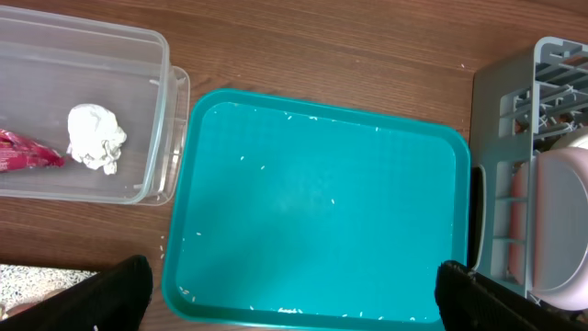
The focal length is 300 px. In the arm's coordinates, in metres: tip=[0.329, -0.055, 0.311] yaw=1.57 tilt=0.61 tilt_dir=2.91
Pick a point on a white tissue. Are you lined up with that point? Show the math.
White tissue: pixel (96, 133)
Where the gripper would land, going straight down: (256, 223)
Error right in the image ≈ -0.191 m
Error up in the image ≈ 0.105 m
Image right, in the arm's axes = (cos(yaw), sin(yaw)) = (cos(1.57), sin(1.57)) = (0.001, 1.000)
Image up, in the arm's axes = (-sin(yaw), cos(yaw)) = (-1.000, 0.001)
Move = error right · image right + error up · image up = -0.191 · (0.001, 1.000) + 0.105 · (-1.000, 0.001) = (-0.105, -0.191) m
Goal = tip + move = (0.329, -0.055) + (-0.105, -0.191) = (0.224, -0.246) m
Distance to move = √((-0.105)² + (-0.191)²) = 0.218 m
Lined up (within 0.02 m)? 0.218 ≥ 0.02, so no
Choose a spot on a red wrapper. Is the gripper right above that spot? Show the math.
Red wrapper: pixel (23, 153)
Where the gripper would land, going straight down: (256, 223)
Error right in the image ≈ -0.272 m
Error up in the image ≈ 0.081 m
Image right, in the arm's axes = (cos(yaw), sin(yaw)) = (cos(1.57), sin(1.57)) = (0.001, 1.000)
Image up, in the arm's axes = (-sin(yaw), cos(yaw)) = (-1.000, 0.001)
Move = error right · image right + error up · image up = -0.272 · (0.001, 1.000) + 0.081 · (-1.000, 0.001) = (-0.081, -0.272) m
Goal = tip + move = (0.329, -0.055) + (-0.081, -0.272) = (0.248, -0.327) m
Distance to move = √((-0.081)² + (-0.272)²) = 0.284 m
Lined up (within 0.02 m)? 0.284 ≥ 0.02, so no
